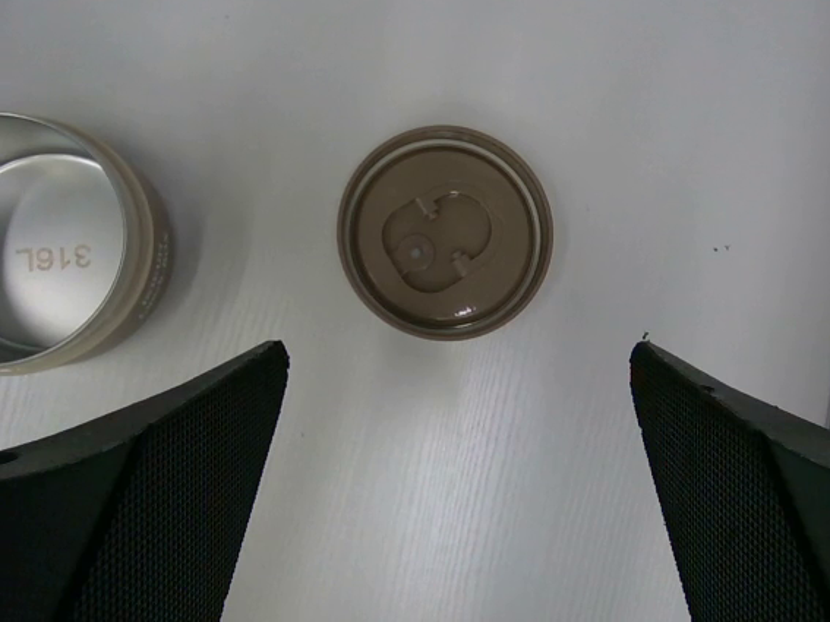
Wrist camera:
required jaw opening for the brown round lid seen at (444, 218): 4.6 in
the brown round lid seen at (444, 218) depth estimate: 12.6 in
